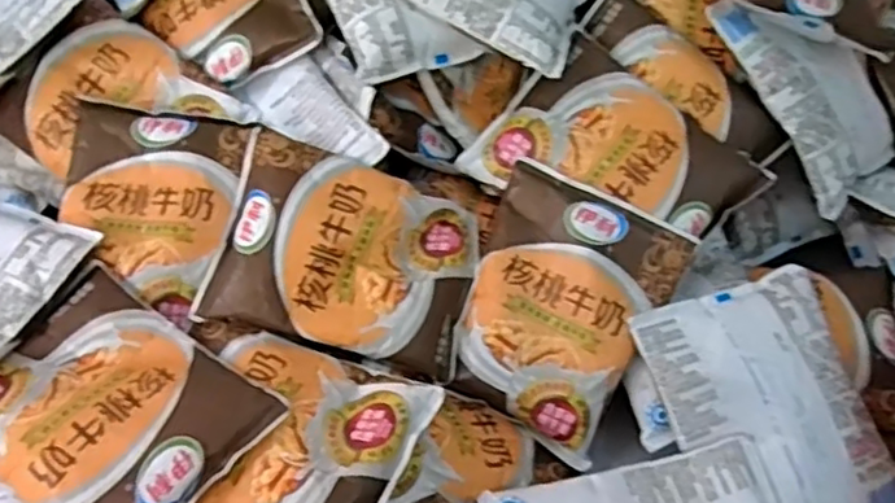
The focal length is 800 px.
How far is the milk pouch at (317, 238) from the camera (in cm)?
38.8
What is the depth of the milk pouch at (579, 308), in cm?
39.4
